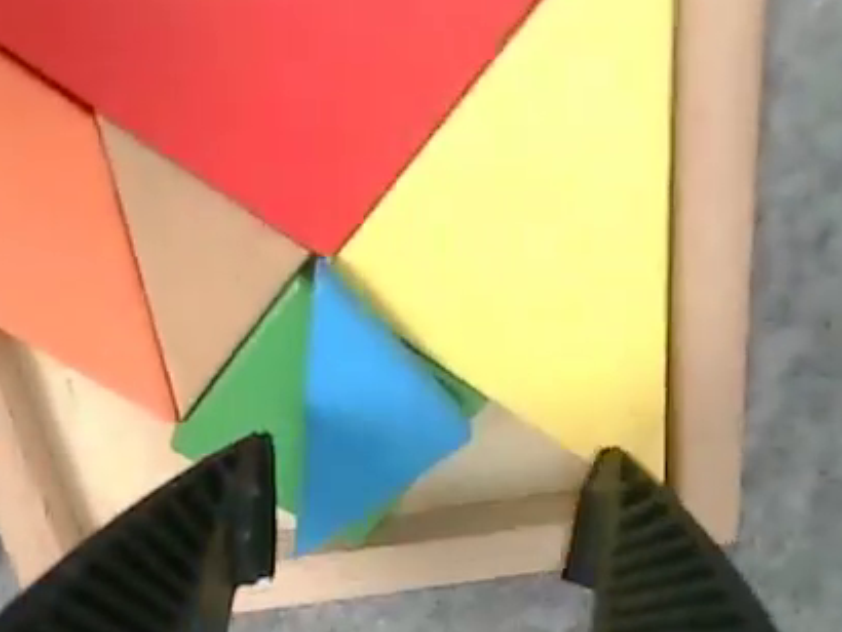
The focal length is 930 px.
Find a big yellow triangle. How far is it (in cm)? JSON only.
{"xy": [516, 251], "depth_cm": 14.0}
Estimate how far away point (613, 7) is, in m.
0.126
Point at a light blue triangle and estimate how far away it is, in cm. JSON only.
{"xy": [383, 419], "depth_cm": 14.6}
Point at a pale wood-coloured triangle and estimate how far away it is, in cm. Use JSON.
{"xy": [214, 265], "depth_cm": 13.9}
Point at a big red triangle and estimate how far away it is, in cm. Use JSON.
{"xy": [282, 33], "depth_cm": 12.4}
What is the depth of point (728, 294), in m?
0.143
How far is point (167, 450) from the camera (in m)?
0.160
